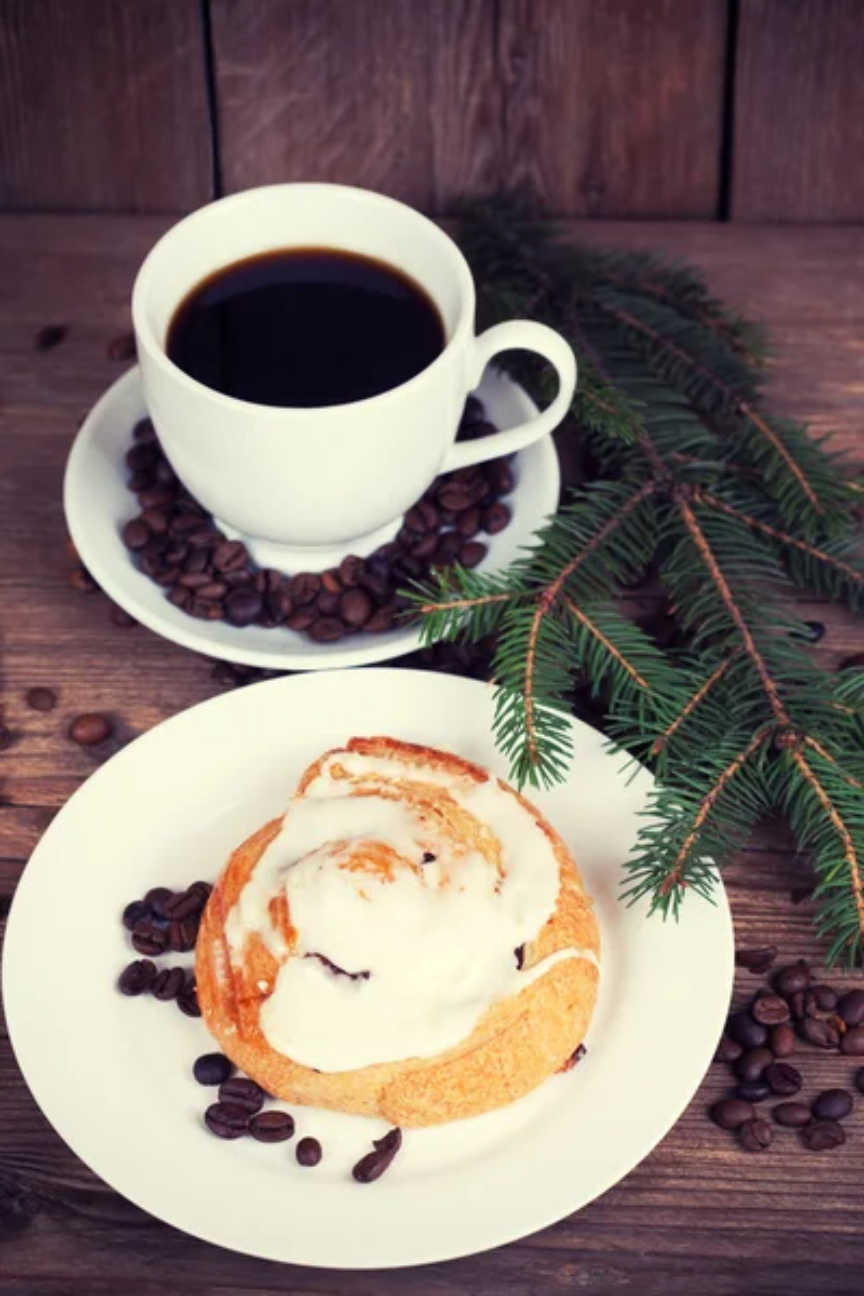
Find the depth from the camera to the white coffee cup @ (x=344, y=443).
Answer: 70.0 centimeters
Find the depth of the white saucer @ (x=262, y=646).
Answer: 73.4 centimeters
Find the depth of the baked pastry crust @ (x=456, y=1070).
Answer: 64.6 centimeters
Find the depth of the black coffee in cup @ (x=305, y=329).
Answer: 74.0 centimeters
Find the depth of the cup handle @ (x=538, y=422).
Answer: 73.6 centimeters
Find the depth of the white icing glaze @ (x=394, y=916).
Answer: 64.8 centimeters
